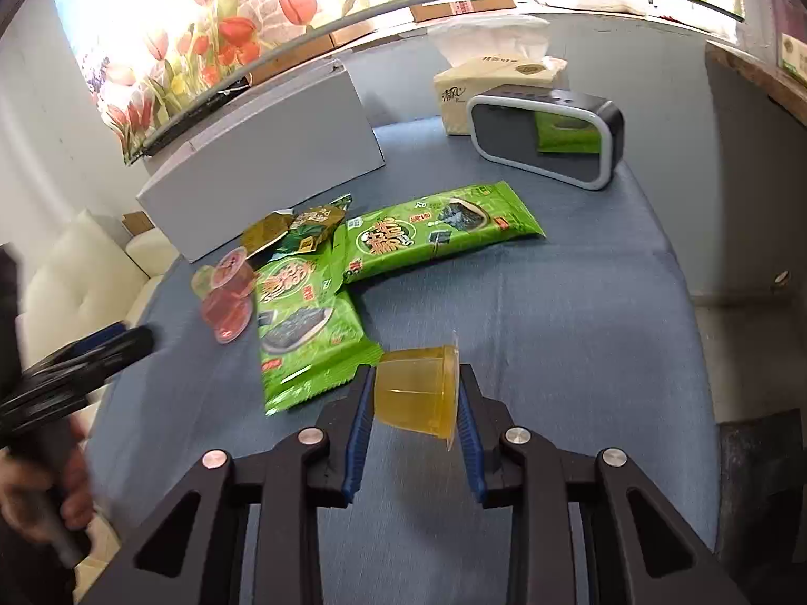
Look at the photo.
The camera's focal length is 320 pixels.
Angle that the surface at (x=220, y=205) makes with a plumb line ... 1 degree
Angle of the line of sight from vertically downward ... 41 degrees
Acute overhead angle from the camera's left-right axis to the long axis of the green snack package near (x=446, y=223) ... 9 degrees
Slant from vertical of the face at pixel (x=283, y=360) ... 85 degrees
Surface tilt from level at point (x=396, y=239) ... 9 degrees
